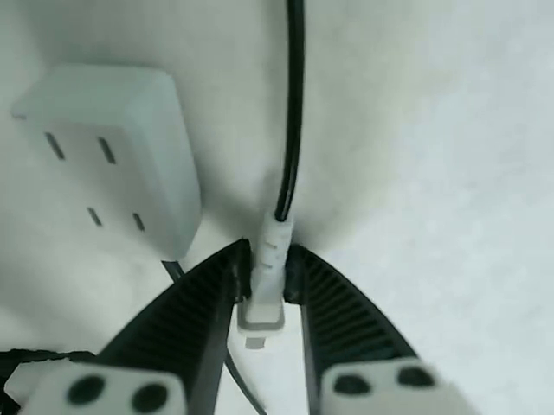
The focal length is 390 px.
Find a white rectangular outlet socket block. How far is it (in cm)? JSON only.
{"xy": [105, 124], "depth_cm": 7.4}
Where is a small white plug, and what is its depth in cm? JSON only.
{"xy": [260, 319], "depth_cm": 11.8}
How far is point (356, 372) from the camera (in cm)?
7.8
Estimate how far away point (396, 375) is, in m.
0.08
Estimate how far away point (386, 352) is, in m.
0.09
